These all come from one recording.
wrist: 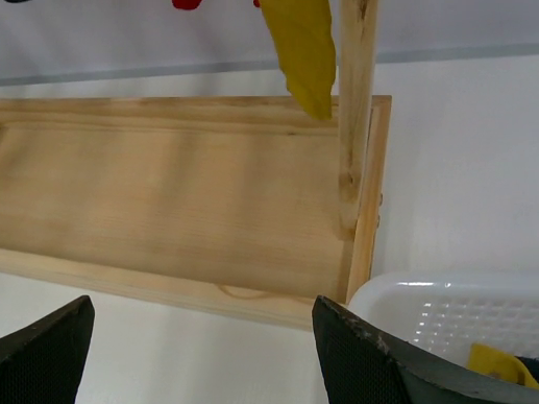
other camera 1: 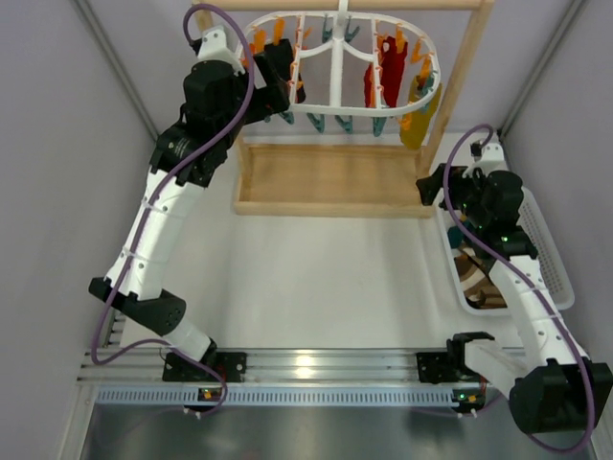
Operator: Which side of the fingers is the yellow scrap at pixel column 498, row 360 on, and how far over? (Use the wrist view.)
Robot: Right by 21.0 cm
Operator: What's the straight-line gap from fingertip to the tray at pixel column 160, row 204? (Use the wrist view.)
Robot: 34.4 cm
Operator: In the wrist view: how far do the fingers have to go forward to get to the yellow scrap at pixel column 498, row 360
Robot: 4.4 cm
